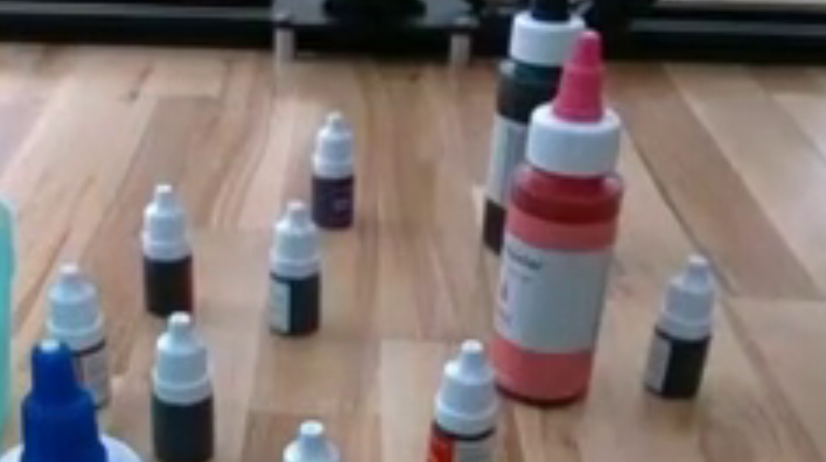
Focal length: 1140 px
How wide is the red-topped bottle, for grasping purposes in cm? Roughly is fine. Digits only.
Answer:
3
